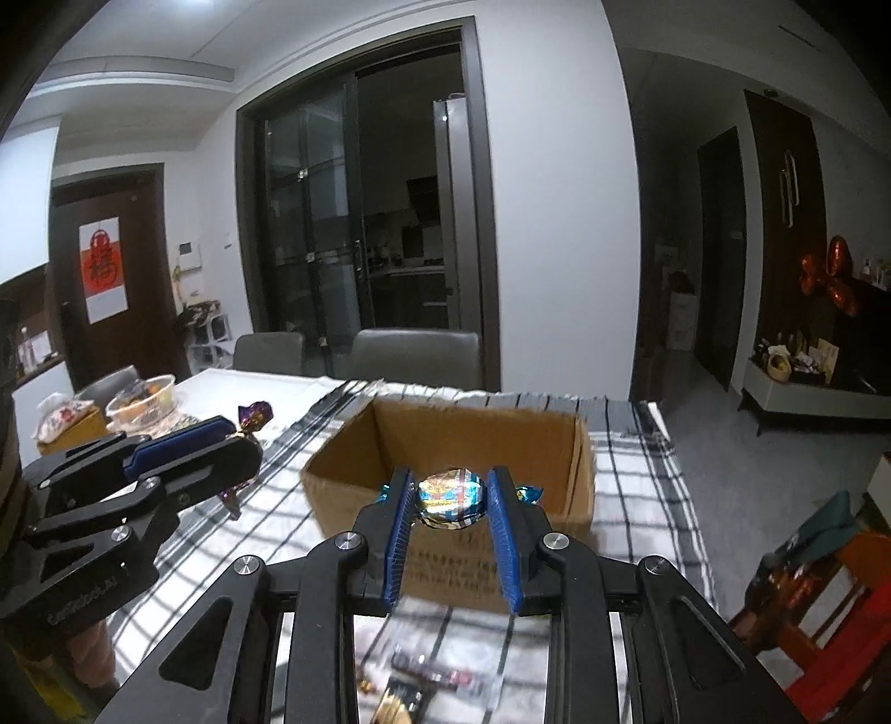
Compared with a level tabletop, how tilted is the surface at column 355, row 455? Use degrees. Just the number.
88
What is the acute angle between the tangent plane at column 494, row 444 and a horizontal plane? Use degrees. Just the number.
89
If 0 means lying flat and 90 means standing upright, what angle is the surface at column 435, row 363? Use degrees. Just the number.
56
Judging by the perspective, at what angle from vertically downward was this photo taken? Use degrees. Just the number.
69
